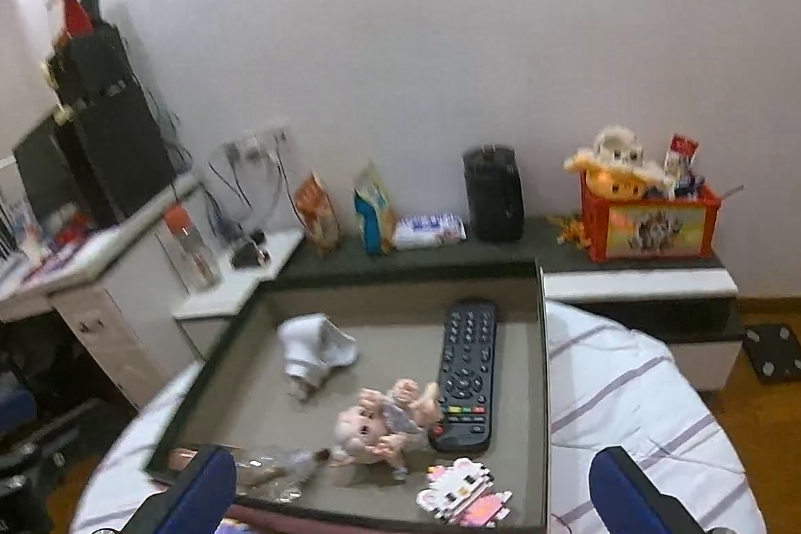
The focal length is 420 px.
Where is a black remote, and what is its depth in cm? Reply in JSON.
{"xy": [468, 385], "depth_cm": 31.3}
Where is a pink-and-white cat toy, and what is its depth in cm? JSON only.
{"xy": [466, 495], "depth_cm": 23.5}
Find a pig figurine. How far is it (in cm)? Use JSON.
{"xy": [380, 423], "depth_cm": 27.6}
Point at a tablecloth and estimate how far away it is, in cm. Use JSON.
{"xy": [624, 430], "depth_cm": 26.6}
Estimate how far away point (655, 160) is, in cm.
94.7
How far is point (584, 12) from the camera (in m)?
0.737
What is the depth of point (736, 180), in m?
0.906
